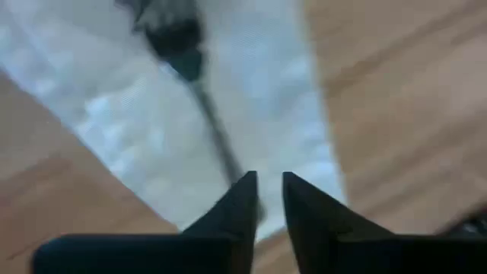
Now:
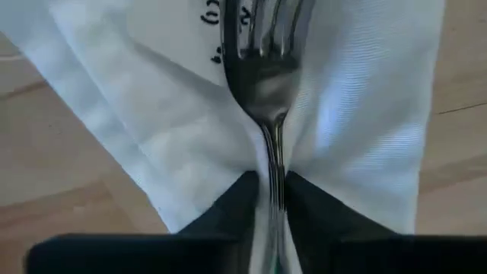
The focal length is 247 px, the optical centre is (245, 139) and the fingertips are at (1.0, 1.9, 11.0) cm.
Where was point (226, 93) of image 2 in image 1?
[155, 52]
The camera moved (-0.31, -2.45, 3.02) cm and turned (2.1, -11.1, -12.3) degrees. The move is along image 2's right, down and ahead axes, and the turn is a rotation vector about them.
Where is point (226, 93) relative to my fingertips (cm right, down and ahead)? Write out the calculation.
Same point in image 1: (155, 52)
Lens distortion: small
Corrected for the turn = (155, 52) rotated by (-2.1, 11.1, 12.3) degrees = (225, 54)
Shift in y = 54 - 93 = -39 px
Pixels from centre = 54 - 139 = -85 px
Depth = (focal length * move down - pixels from centre * move ahead) / shift = (247 * (-2.45) - (-85) * 3.02) / (-39) = (-605.15 - (-256.7)) / (-39) = -348.45 / (-39) = 8.9 cm
Right of the camera = (x - centre x) * depth / focal length = (226 - 245) * 8.9 / 247 = -0.7 cm
Down from the camera = (y - centre y) * depth / focal length = (93 - 139) * 8.9 / 247 = -1.7 cm
From the fingertips = (right, down, depth) - fingertips = (-0.7, -1.7, 8.9) - (1.0, 1.9, 11.0) = (-1.7, -3.6, -2.1) cm
If I closed now, would that point be between the fingertips? no
